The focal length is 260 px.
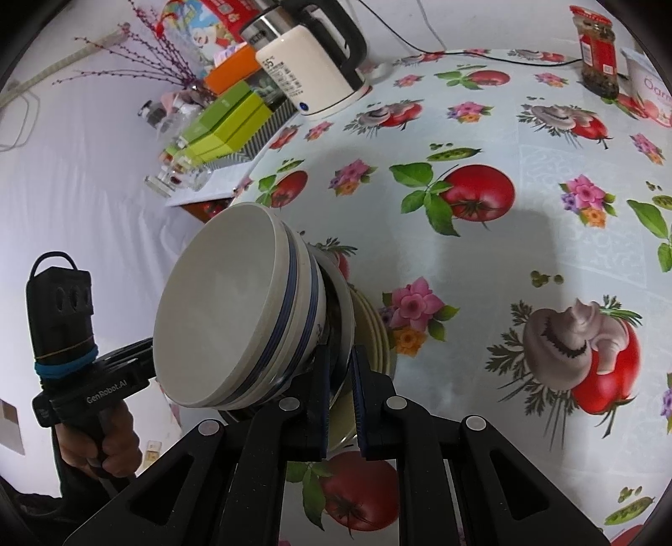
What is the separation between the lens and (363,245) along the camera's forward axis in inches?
8.84

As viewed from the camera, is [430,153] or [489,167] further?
[430,153]

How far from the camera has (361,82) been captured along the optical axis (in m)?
0.351

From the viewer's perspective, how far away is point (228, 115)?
440 millimetres

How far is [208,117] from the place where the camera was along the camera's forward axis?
41.1 cm

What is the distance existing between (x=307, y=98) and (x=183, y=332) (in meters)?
0.414

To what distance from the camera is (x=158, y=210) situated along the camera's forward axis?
0.892 meters

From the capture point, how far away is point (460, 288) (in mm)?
164

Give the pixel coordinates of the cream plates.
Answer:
(374, 332)

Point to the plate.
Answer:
[346, 319]

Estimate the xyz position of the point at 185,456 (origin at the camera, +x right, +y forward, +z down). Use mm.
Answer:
(-40, 50, 46)

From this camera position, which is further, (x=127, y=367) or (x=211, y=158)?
(x=211, y=158)

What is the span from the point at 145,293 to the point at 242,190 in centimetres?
89.5

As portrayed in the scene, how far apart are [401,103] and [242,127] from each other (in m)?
0.354

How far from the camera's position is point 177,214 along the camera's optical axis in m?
0.959

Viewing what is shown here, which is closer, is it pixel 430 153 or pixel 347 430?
pixel 347 430

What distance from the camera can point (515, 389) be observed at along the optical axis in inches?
4.65

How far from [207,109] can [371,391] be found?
634 mm

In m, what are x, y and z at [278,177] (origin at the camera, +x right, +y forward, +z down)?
(-0.087, 0.366, -0.166)
